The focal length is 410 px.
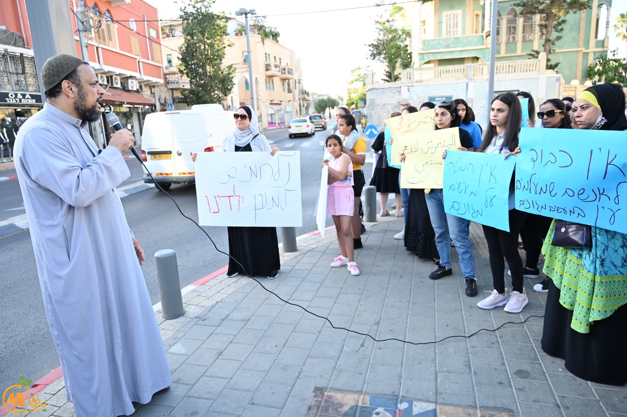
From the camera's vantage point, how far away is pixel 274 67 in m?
64.8

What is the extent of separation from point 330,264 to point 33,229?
11.8ft

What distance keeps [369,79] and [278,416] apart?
29.1 m

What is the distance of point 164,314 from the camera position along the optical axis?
4082 mm

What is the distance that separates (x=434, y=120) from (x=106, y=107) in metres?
3.61

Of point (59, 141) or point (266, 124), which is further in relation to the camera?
point (266, 124)

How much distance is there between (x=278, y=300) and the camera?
14.4 feet

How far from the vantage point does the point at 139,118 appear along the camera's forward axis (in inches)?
1305

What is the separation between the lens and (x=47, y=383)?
3.13 metres

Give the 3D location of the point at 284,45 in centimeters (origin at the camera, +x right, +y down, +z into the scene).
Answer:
(-515, -2874, 7269)

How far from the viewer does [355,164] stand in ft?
18.9

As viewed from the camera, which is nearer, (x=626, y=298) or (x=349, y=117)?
(x=626, y=298)

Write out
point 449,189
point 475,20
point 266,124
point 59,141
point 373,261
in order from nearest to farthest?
point 59,141 < point 449,189 < point 373,261 < point 475,20 < point 266,124

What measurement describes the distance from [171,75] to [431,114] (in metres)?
36.5

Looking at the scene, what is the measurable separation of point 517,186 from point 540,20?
126 feet

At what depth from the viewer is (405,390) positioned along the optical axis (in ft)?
9.31

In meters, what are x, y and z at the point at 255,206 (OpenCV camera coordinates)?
(-0.68, -0.03, 4.85)

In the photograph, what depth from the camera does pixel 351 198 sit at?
505cm

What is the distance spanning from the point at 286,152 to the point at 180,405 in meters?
2.92

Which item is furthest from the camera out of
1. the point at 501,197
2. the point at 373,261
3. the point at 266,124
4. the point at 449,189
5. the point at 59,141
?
the point at 266,124

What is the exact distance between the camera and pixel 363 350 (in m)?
3.38

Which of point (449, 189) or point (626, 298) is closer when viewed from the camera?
point (626, 298)

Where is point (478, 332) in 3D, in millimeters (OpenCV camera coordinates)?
(1426, 1071, 3557)
